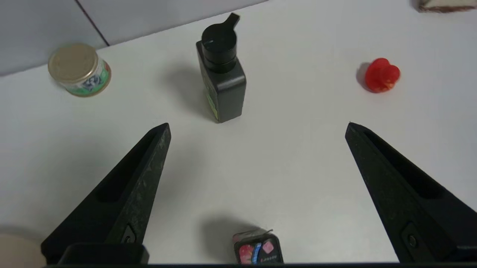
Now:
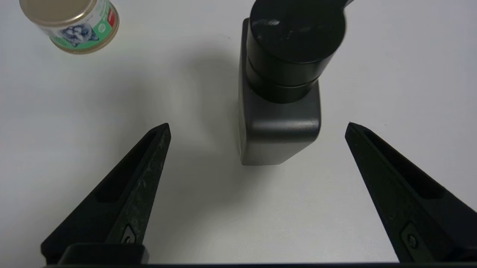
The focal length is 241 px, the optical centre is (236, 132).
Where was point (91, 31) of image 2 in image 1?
[98, 78]
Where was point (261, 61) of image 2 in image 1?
[211, 56]
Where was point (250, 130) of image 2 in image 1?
[217, 90]
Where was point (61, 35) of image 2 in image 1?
[82, 86]
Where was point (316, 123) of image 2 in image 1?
[243, 76]
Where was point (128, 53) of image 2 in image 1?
[123, 85]
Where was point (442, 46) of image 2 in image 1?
[311, 19]
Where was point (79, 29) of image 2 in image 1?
[92, 79]
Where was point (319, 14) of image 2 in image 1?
[226, 32]
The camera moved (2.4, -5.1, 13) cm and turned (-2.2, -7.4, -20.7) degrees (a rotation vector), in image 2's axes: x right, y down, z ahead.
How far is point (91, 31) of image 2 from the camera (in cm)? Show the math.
In image 1: (98, 78)
Lens distortion: small
Corrected for the turn = (98, 78) rotated by (2.2, 7.4, 20.7) degrees = (162, 34)
Disparity in x = 162 - 91 = 71 px
Pixels from centre = 162 - 236 = -74 px
Depth = (focal length × move right - pixels from centre × move ahead) / disparity = (241 × 2.4 - (-74) × 13) / 71 = (578.4 - (-962)) / 71 = 1540.4 / 71 = 21.7 cm
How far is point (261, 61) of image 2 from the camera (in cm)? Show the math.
In image 1: (211, 56)
Lens distortion: small
Corrected for the turn = (211, 56) rotated by (2.2, 7.4, 20.7) degrees = (272, 47)
Disparity in y = 47 - 61 = -14 px
Pixels from centre = 47 - 132 = -85 px
Depth = (focal length × move down - pixels from centre × move ahead) / disparity = (241 × (-5.1) - (-85) × 13) / (-14) = (-1229.1 - (-1105)) / (-14) = -124.1 / (-14) = 8.9 cm
